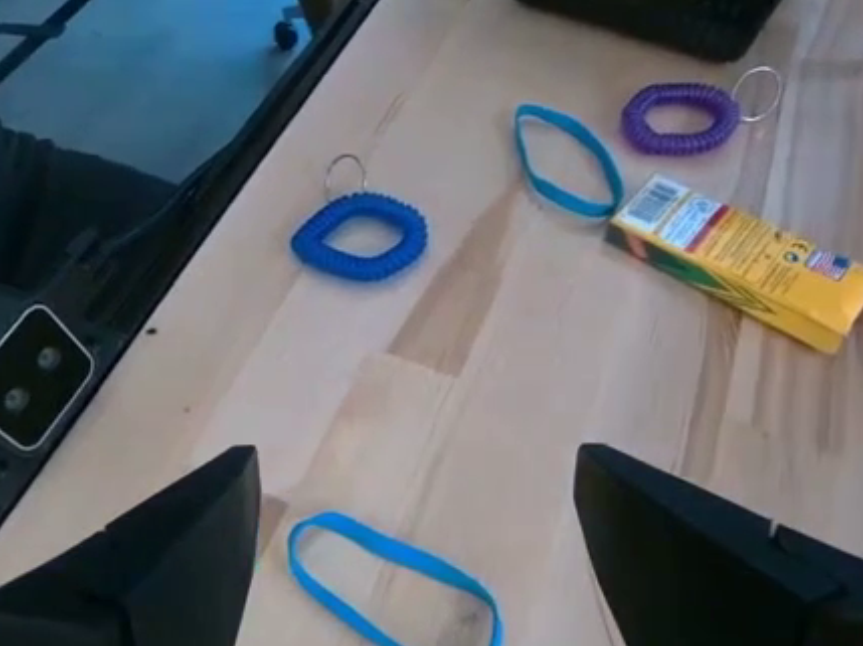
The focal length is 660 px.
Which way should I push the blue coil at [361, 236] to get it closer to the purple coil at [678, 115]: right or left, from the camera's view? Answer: right
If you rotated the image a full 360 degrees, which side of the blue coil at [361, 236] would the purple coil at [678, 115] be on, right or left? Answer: right
